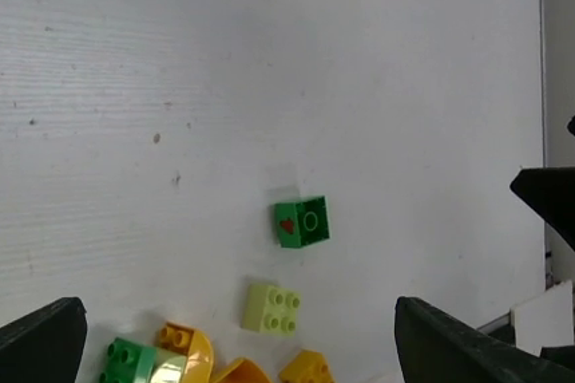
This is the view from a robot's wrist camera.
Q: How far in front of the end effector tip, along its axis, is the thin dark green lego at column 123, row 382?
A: Close to 3.6 centimetres.
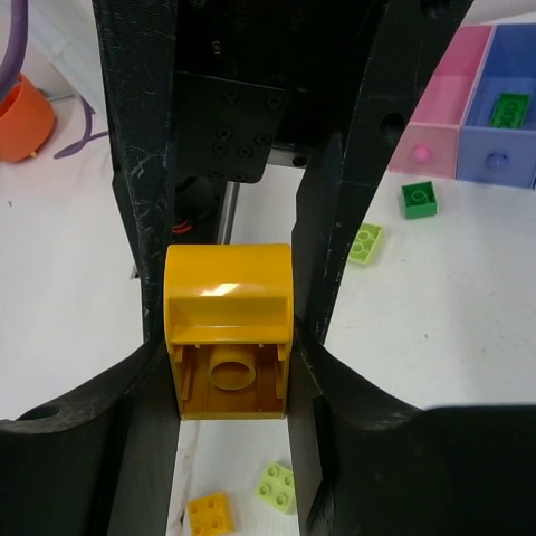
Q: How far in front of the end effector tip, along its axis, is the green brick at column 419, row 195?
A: Close to 27.8 centimetres.
